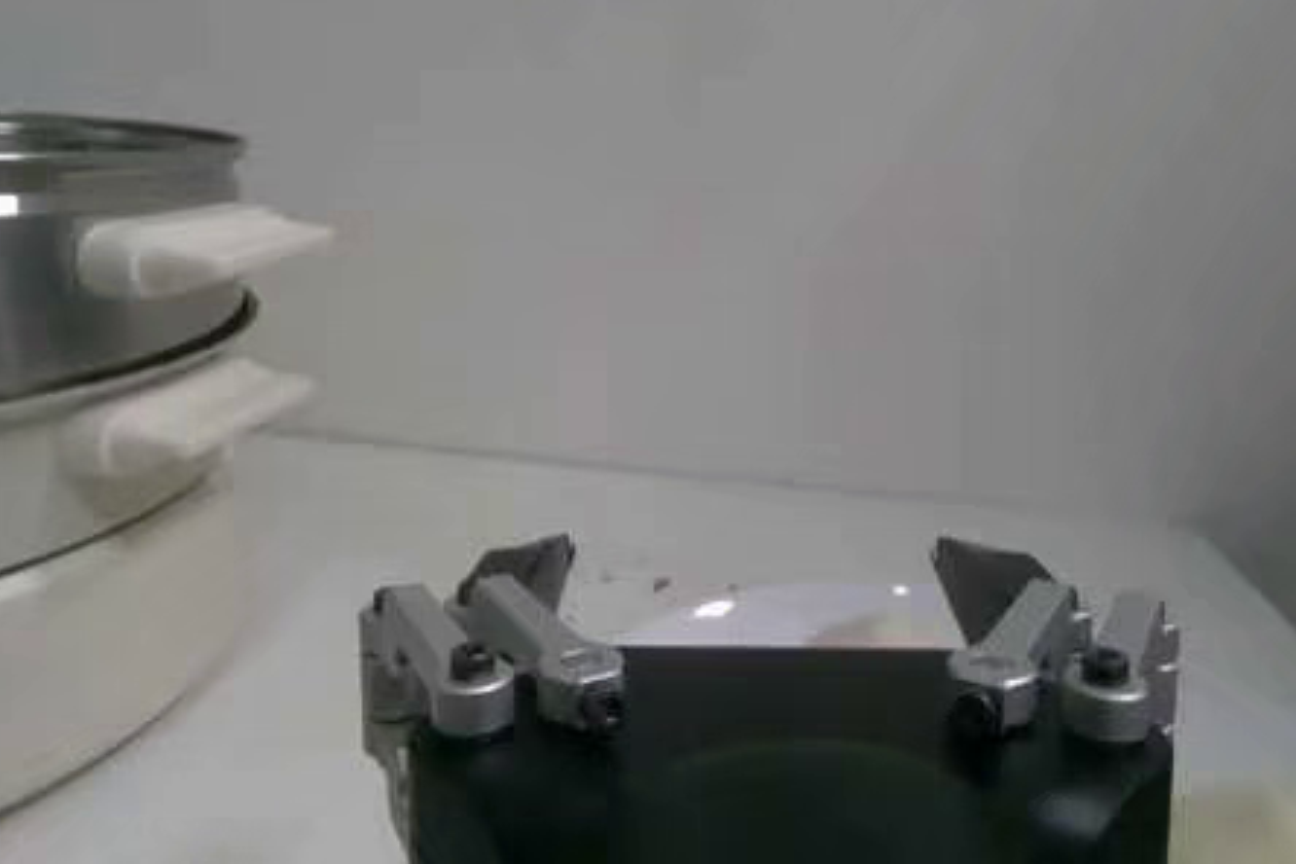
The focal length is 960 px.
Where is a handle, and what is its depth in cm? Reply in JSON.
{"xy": [164, 255], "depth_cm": 29.6}
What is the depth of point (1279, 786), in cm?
38.0
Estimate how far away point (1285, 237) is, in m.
0.57
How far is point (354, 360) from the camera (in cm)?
65.9
